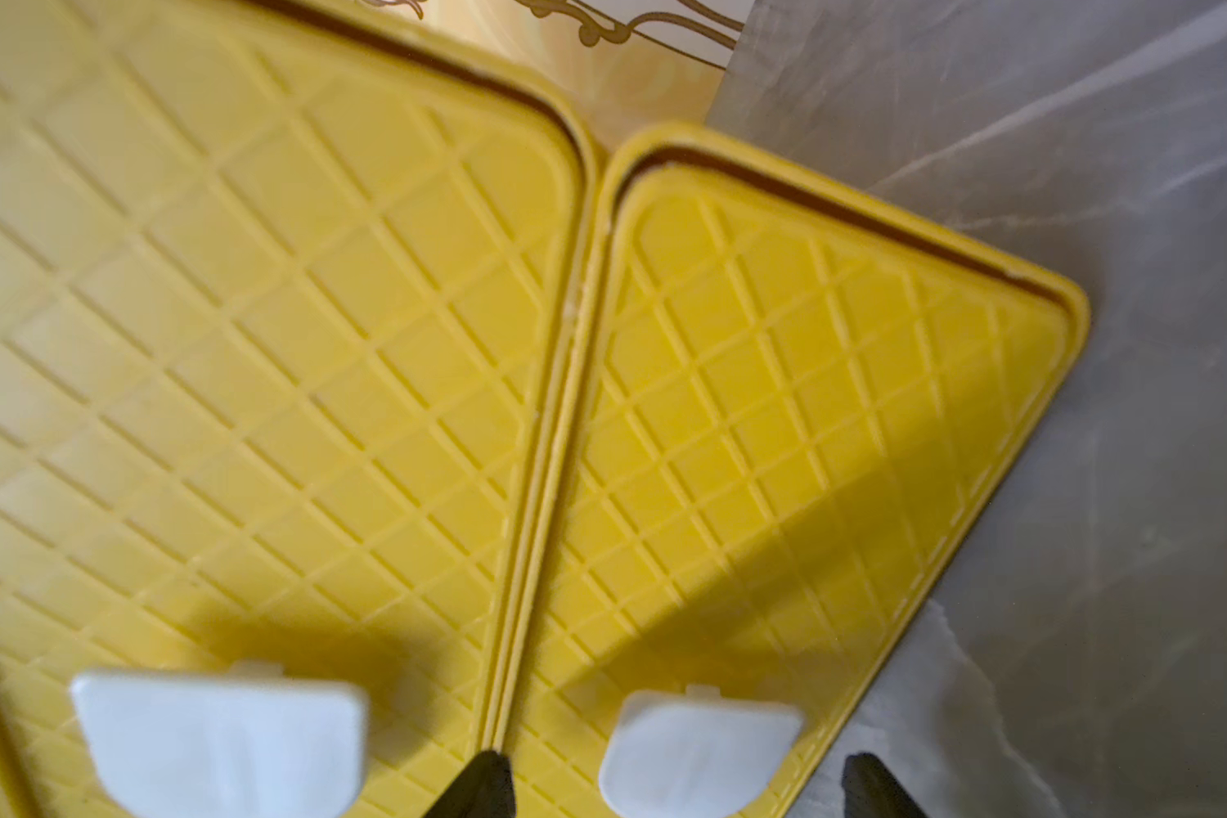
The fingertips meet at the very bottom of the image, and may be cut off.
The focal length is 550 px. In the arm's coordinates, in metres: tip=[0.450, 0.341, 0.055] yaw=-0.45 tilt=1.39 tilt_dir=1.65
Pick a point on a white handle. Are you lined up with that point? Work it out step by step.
White handle: pixel (698, 756)
Spot straight below the gripper: (665, 780)
Offset right in the picture ≈ 0.003 m
Offset up in the picture ≈ 0.004 m
Picture right, in the arm's axes = (cos(yaw), sin(yaw)) = (cos(-0.45), sin(-0.45)) = (0.900, -0.435)
Picture up, in the arm's axes = (-sin(yaw), cos(yaw)) = (0.435, 0.900)
Move = offset right × picture right + offset up × picture up = 0.003 × (0.900, -0.435) + 0.004 × (0.435, 0.900) = (0.004, 0.002) m
Target = tip + move = (0.450, 0.341) + (0.004, 0.002) = (0.454, 0.343) m
Distance to move = √(0.004² + 0.002²) = 0.004 m
Lined up (within 0.02 m)? 0.004 < 0.02, so yes
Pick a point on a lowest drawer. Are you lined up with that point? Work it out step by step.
Lowest drawer: pixel (797, 400)
Spot straight below the gripper: (665, 780)
Offset right in the picture ≈ 0.050 m
Offset up in the picture ≈ 0.041 m
Picture right, in the arm's axes = (cos(yaw), sin(yaw)) = (cos(-0.45), sin(-0.45)) = (0.900, -0.435)
Picture up, in the arm's axes = (-sin(yaw), cos(yaw)) = (0.435, 0.900)
Move = offset right × picture right + offset up × picture up = 0.050 × (0.900, -0.435) + 0.041 × (0.435, 0.900) = (0.063, 0.015) m
Target = tip + move = (0.450, 0.341) + (0.063, 0.015) = (0.513, 0.356) m
Distance to move = √(0.063² + 0.015²) = 0.065 m
Lined up (within 0.02 m)? 0.065 ≥ 0.02, so no
